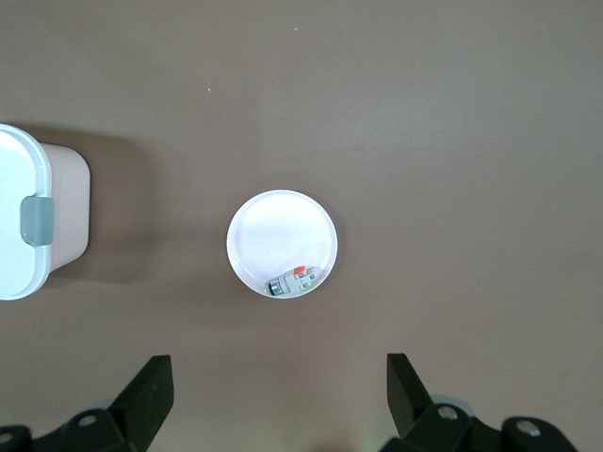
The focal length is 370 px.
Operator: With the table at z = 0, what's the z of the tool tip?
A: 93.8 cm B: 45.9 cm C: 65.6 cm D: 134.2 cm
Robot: B
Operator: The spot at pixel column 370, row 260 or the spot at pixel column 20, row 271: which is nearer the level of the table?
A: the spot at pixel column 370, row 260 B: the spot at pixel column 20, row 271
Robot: A
